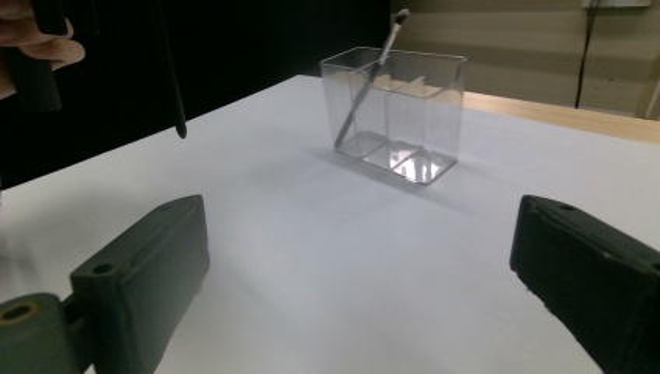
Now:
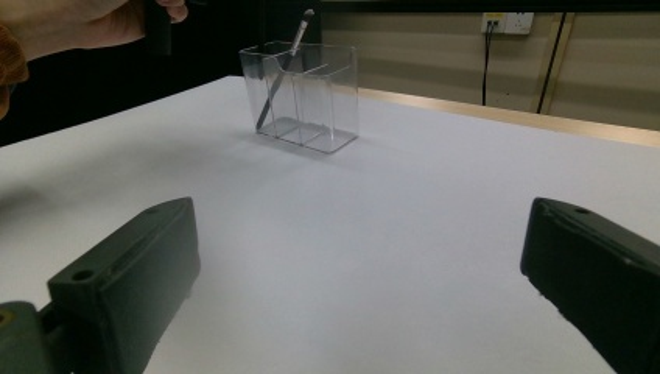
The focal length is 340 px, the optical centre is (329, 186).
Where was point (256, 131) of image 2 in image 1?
[334, 149]
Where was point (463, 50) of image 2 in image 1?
[556, 30]
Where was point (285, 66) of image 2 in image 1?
[372, 76]
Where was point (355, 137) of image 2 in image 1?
[454, 163]
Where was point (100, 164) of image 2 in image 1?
[173, 184]
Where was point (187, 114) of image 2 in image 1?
[258, 122]
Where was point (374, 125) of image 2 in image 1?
[474, 144]
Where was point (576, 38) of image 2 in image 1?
out of view
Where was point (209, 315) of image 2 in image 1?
out of view
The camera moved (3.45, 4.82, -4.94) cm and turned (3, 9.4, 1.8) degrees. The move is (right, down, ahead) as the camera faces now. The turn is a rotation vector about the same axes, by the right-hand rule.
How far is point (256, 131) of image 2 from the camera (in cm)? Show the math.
Match in image 1: (334, 149)
Lens distortion: small
Corrected for the turn = (334, 149) rotated by (-3, -9.4, -1.8) degrees = (277, 167)
Parallax in y = 167 - 131 = 36 px
Pixels from centre = 167 - 186 = -19 px
Depth = (focal length · move down - pixels from centre · move ahead) / parallax = (340 · 4.82 - (-19) · (-4.94)) / 36 = (1638.8 - 93.86) / 36 = 1544.94 / 36 = 42.9 cm
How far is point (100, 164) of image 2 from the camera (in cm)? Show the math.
Match in image 1: (173, 184)
Lens distortion: small
Corrected for the turn = (173, 184) rotated by (-3, -9.4, -1.8) degrees = (99, 209)
Parallax in y = 209 - 164 = 45 px
Pixels from centre = 209 - 186 = 23 px
Depth = (focal length · move down - pixels from centre · move ahead) / parallax = (340 · 4.82 - 23 · (-4.94)) / 45 = (1638.8 - (-113.62)) / 45 = 1752.42 / 45 = 38.9 cm
